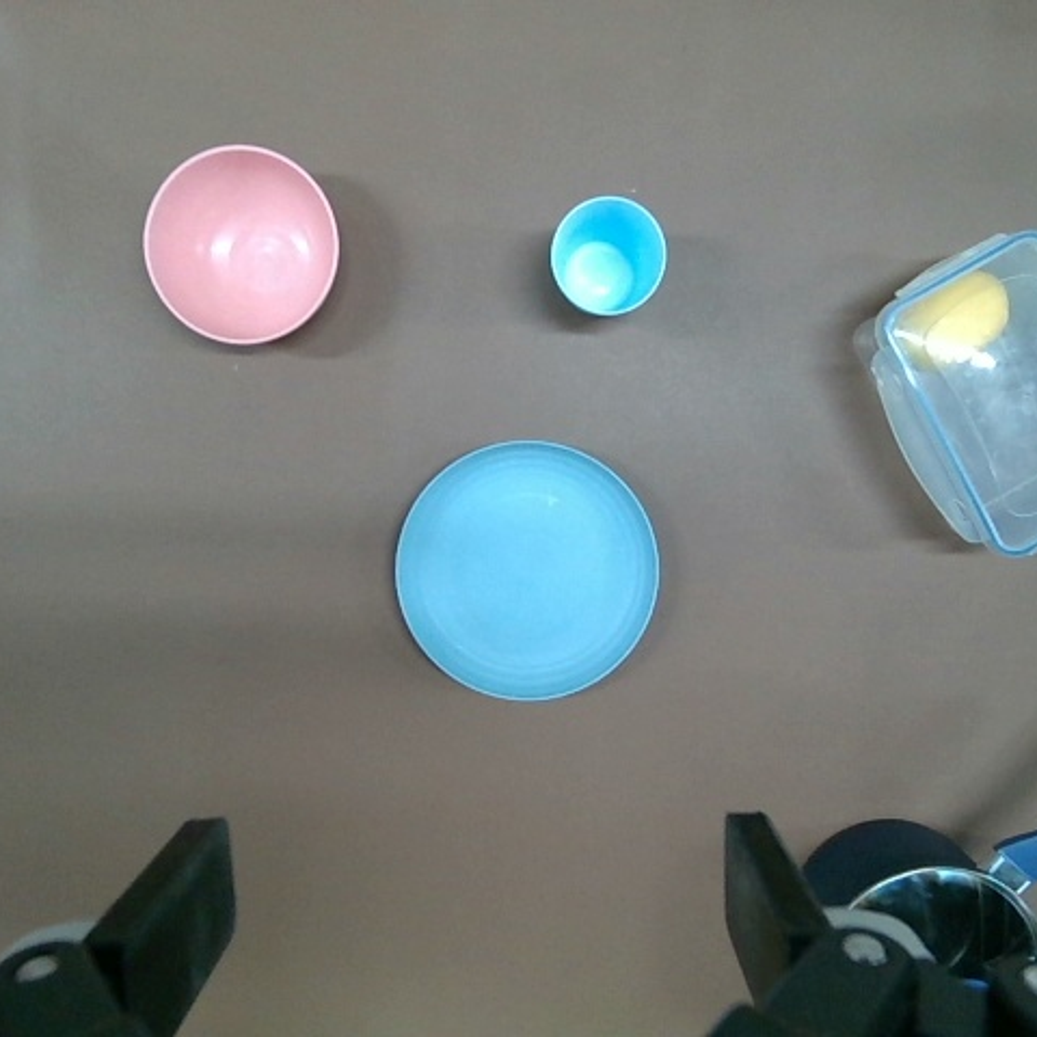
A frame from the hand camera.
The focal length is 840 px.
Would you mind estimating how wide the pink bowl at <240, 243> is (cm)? About 13.3 centimeters.
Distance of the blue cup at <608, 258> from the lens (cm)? About 62.4 centimeters.
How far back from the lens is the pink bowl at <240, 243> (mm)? About 619 millimeters.
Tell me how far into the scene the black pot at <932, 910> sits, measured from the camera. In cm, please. About 63.0 centimeters.
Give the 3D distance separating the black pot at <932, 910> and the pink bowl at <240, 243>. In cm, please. About 72.4 centimeters.
